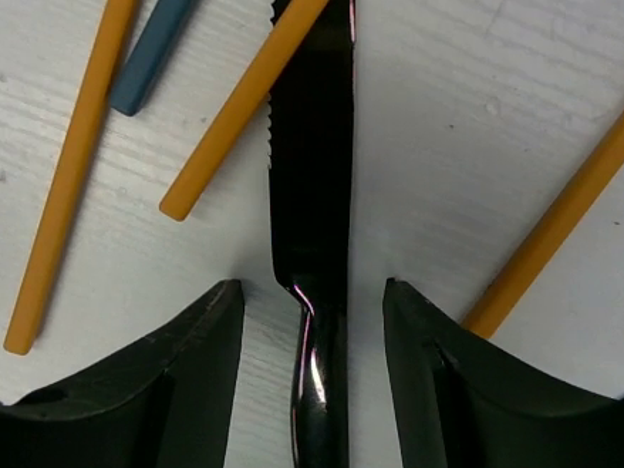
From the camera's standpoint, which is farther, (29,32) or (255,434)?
(255,434)

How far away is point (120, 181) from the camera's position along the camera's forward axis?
0.136 metres

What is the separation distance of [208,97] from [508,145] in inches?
2.79

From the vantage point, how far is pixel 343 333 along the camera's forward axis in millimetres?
151

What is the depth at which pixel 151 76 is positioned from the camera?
12.3cm

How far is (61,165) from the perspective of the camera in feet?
0.430

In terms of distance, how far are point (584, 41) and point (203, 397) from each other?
0.357ft

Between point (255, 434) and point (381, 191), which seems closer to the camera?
point (381, 191)

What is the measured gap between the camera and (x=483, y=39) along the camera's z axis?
0.396ft

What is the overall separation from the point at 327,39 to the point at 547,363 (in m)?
0.108

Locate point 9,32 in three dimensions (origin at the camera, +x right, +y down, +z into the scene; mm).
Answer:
(-67, -45, 121)

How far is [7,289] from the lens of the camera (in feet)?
0.489

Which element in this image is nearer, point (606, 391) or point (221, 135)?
point (221, 135)

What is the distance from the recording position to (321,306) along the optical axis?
14.7cm

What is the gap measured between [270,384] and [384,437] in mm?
39

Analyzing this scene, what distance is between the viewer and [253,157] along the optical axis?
133 mm

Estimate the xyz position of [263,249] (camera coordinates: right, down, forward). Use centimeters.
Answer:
(-1.2, 0.4, 14.3)

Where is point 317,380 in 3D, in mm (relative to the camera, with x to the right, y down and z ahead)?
(2, 40, 156)

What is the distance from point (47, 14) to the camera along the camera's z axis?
0.391 ft

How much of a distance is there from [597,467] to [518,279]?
10.5 cm

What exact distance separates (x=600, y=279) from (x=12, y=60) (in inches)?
6.05
